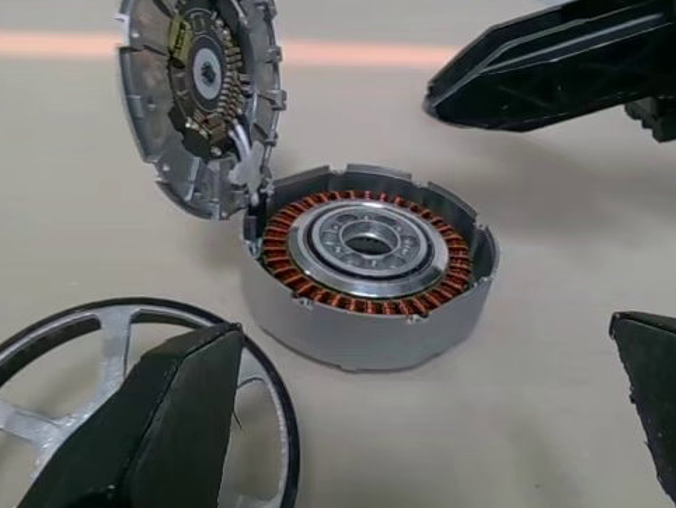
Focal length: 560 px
(1) depth from camera for the motor housing near column 365, row 334
Solution: ~16.7 cm
(2) Along the camera's viewing axis, how much farther is the spot at column 485, row 331 than the spot at column 474, row 427?
Solution: ~3.4 cm
(3) How far is the lid near column 197, row 66 beyond the spot at column 163, row 463 as seen from the camera?
Solution: ~9.3 cm
(4) Is the spot at column 250, row 49 more in the foreground than the spot at column 170, row 378? Write 1 for yes and 0 for no.
Solution: 0
